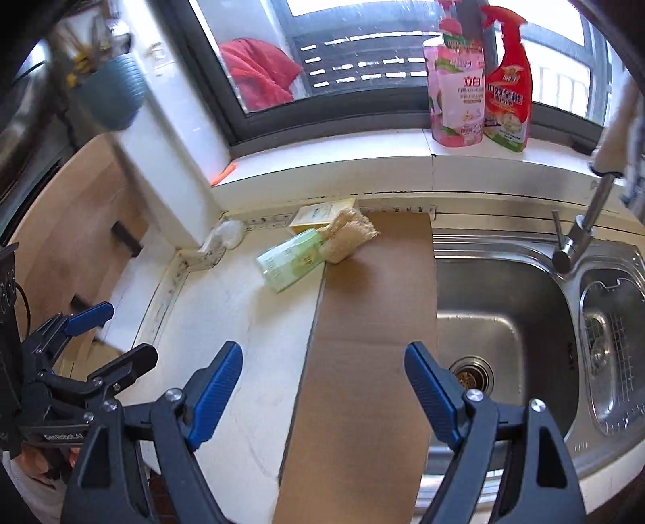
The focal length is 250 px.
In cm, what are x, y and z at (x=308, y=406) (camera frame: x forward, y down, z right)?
(27.9, 16.2, -1.8)

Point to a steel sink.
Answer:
[504,323]

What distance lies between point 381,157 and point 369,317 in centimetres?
25.2

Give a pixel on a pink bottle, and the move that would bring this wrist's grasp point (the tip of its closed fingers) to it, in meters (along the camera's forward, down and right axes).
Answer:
[458,89], offset (0.116, -0.314, 0.199)

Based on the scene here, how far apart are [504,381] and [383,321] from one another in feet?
1.111

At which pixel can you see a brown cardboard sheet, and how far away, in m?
[363, 363], 0.294 m

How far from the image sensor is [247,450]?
26.6cm

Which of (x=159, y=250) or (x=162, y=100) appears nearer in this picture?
(x=162, y=100)

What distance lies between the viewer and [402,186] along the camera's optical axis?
0.394 m

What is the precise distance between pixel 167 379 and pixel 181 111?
516mm

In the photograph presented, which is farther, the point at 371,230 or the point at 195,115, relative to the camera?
the point at 195,115

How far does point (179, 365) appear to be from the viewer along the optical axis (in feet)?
1.220

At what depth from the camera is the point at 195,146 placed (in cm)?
40.5

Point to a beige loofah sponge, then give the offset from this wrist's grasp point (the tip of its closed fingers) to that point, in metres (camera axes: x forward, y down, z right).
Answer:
(349, 236), offset (0.210, -0.092, 0.035)

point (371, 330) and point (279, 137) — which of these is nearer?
point (371, 330)

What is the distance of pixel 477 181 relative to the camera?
1.125 ft

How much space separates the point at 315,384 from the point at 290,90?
1.838 ft

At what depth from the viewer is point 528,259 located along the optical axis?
31.9 cm

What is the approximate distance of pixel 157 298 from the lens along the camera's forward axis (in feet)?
1.429

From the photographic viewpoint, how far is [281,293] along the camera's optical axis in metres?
0.400

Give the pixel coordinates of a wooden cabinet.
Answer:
(69, 226)

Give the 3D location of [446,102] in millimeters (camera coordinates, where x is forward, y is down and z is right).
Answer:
(273, -266, 189)

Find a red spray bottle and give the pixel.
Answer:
(508, 93)
